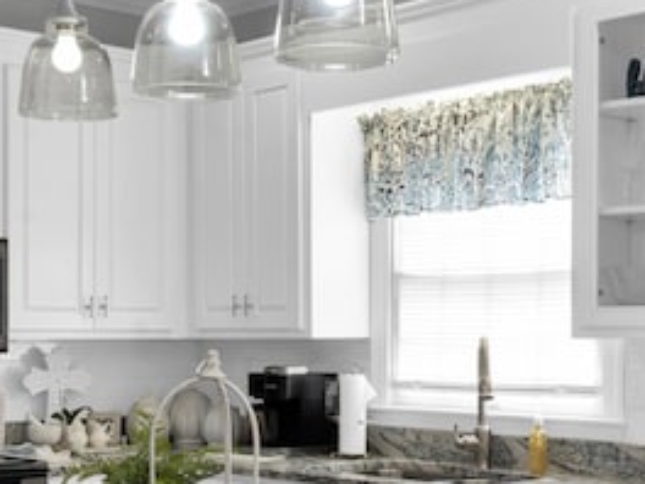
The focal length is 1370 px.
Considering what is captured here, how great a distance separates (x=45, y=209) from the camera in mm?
5011

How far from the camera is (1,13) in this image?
5.31 metres

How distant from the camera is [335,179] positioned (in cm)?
514

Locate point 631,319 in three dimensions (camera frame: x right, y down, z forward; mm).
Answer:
(882, 222, 3937)

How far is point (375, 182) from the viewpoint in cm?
515

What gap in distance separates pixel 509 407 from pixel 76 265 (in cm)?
169

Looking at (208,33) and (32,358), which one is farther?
(32,358)

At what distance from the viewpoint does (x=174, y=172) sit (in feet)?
18.0

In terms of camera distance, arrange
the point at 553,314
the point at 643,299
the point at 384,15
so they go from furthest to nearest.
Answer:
the point at 553,314 → the point at 643,299 → the point at 384,15

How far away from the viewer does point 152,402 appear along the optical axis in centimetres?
553

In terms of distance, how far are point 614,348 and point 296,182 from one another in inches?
52.8

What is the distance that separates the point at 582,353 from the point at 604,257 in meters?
0.63

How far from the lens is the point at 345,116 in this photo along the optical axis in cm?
517

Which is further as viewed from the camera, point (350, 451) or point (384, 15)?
point (350, 451)

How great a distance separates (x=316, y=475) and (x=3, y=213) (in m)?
1.48

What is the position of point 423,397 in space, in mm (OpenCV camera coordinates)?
(378, 579, 5084)

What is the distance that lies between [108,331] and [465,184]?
4.82 feet

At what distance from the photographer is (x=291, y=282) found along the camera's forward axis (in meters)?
5.06

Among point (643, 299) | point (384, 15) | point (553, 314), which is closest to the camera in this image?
point (384, 15)

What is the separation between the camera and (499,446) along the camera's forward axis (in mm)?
4656

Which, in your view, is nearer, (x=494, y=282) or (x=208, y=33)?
(x=208, y=33)

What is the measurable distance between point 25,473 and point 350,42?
8.46 ft

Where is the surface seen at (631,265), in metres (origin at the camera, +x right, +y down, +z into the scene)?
(0.89, 0.07, 3.98)
